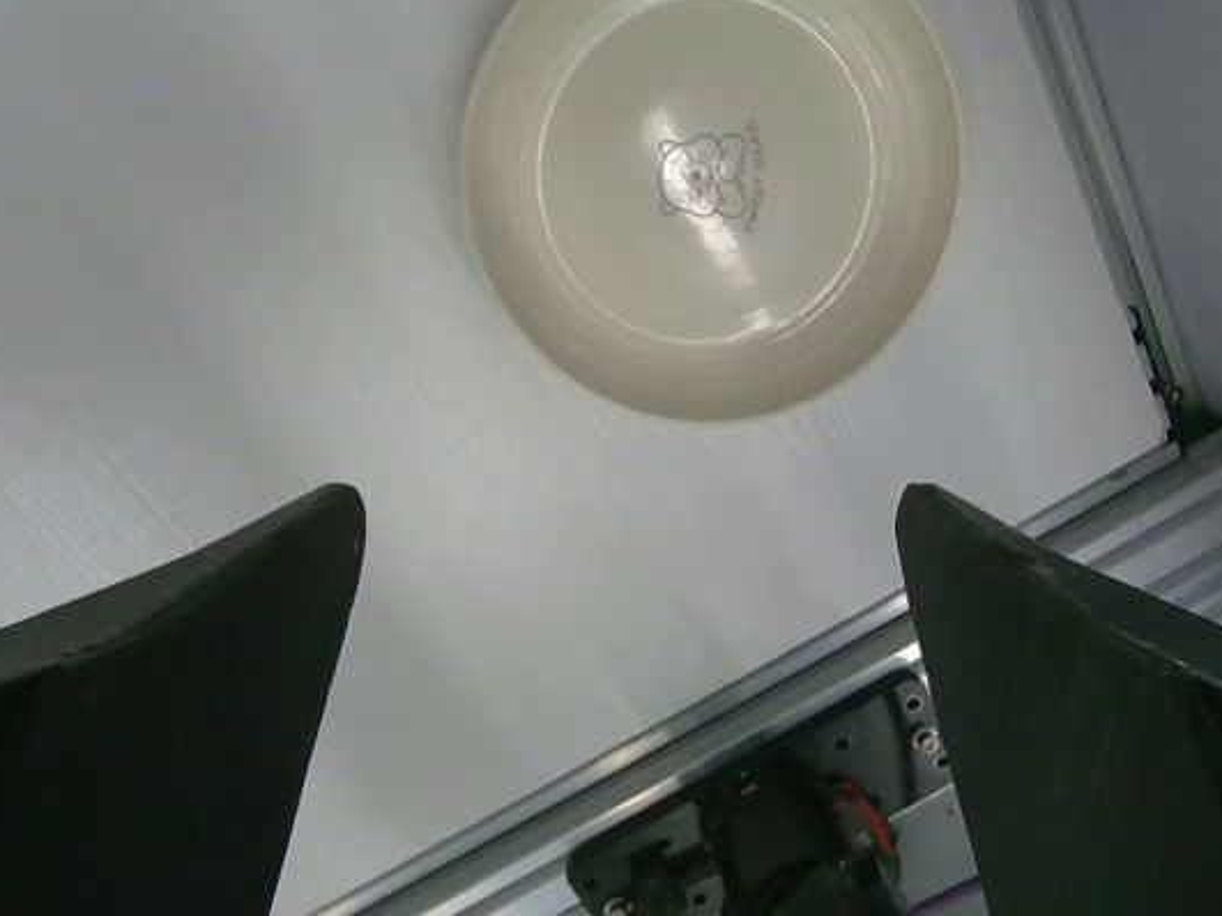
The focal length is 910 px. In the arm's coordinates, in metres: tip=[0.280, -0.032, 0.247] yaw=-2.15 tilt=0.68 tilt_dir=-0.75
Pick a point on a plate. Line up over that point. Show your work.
Plate: pixel (712, 146)
Where the gripper would land: (555, 310)
Offset right in the picture ~ 0.063 m
Offset up in the picture ~ 0.066 m
Picture right, in the arm's axes = (cos(yaw), sin(yaw)) = (cos(-2.15), sin(-2.15)) = (-0.547, -0.837)
Picture up, in the arm's axes = (-sin(yaw), cos(yaw)) = (0.837, -0.547)
Move = offset right * picture right + offset up * picture up = 0.063 * (-0.547, -0.837) + 0.066 * (0.837, -0.547) = (0.021, -0.089) m
Target = tip + move = (0.280, -0.032) + (0.021, -0.089) = (0.301, -0.121) m
Length of the move = sqrt(0.021**2 + (-0.089)**2) = 0.091 m
Lined up before the move (within 0.02 m)? 0.091 >= 0.02, so no
